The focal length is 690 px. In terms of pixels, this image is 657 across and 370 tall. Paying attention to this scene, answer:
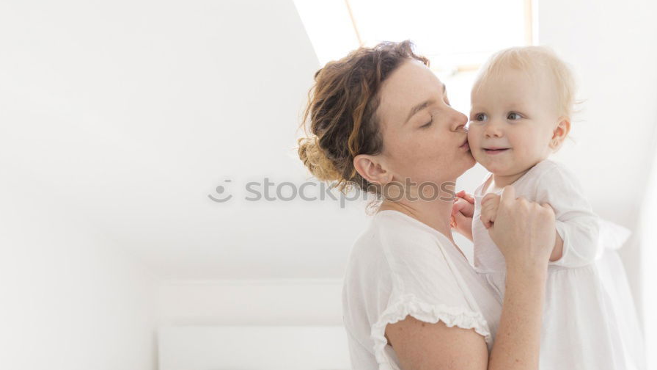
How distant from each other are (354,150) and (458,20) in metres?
1.73

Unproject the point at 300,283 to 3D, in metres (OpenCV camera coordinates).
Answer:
(-0.18, 0.63, 4.43)

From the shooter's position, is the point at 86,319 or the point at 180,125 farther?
the point at 86,319

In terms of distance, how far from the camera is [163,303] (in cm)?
466

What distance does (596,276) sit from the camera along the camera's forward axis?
1.27m

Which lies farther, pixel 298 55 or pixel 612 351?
pixel 298 55

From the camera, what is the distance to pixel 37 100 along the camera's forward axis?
2.64m

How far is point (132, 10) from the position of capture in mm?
2090

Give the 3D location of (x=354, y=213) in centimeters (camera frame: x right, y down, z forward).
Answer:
(14, 15, 366)

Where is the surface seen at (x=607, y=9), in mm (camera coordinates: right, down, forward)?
(872, -549, 2166)

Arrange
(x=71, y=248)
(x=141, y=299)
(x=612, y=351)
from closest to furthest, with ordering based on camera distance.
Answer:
(x=612, y=351) < (x=71, y=248) < (x=141, y=299)

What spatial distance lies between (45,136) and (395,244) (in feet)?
7.24

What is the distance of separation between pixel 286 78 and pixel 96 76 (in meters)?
0.67

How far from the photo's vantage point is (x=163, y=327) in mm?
4468

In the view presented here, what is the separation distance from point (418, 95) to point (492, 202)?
0.83ft

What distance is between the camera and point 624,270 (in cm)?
344

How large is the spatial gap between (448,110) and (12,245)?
2643mm

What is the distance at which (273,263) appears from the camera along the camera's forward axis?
13.9 ft

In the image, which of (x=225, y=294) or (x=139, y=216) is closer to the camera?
(x=139, y=216)

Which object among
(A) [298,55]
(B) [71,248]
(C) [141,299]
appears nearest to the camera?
(A) [298,55]

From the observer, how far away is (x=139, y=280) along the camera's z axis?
4461 mm

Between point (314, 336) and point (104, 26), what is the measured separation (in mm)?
2529

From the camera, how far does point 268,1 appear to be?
2.10 meters
